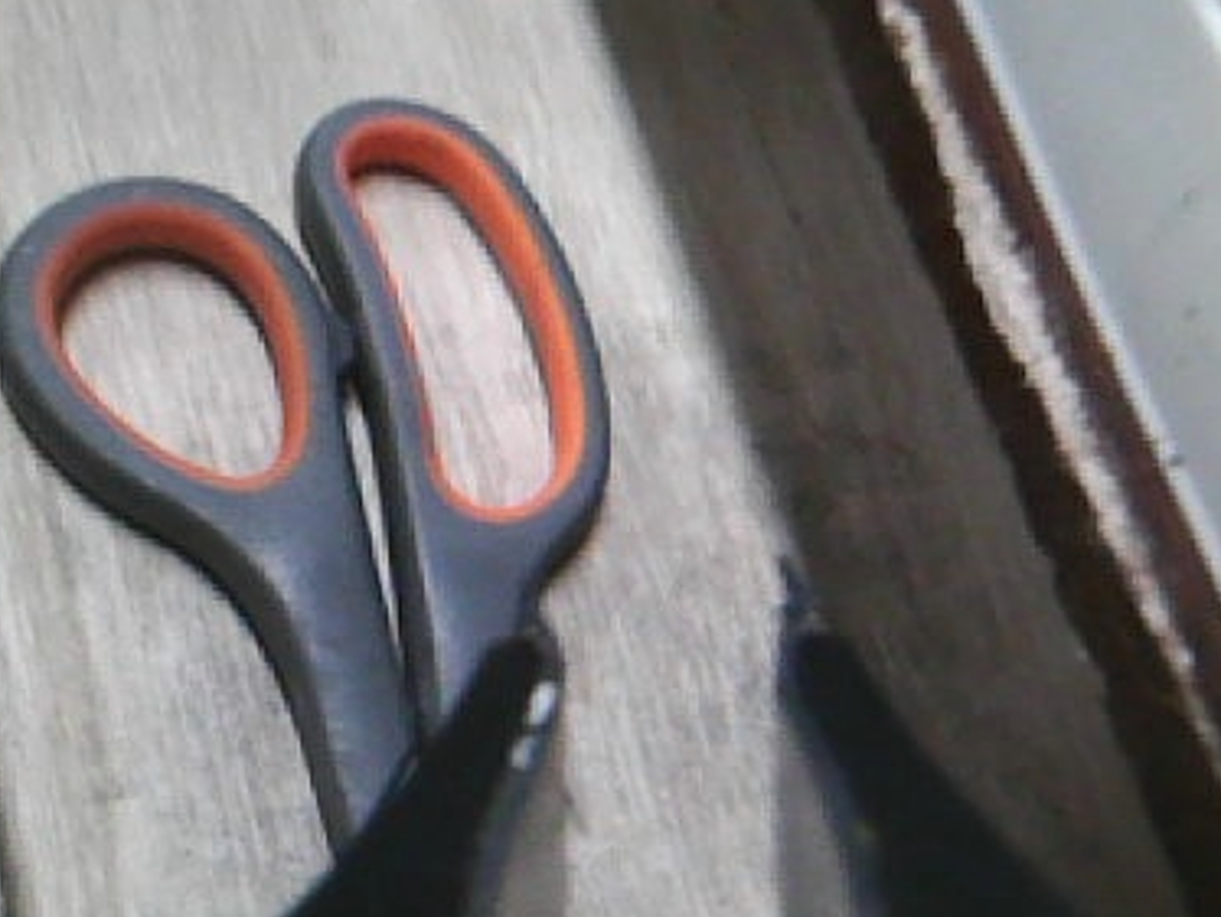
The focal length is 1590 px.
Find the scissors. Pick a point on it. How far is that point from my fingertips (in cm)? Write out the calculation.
Where the fingertips would meet: pixel (703, 749), depth ≈ 11.7 cm
Scissors: pixel (279, 536), depth ≈ 19.8 cm
Ahead = object depth - fingertip depth = 19.8 - 11.7 = 8.1 cm
Right of the fingertips ≈ -5.2 cm
Down from the fingertips ≈ -0.4 cm
Straight-line distance = √(ahead² + right² + down²) = √(8.1² + (-5.2)² + (-0.4)²) = 9.6 cm
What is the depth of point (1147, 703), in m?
0.155
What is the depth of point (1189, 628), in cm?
15.3
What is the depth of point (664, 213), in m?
0.259
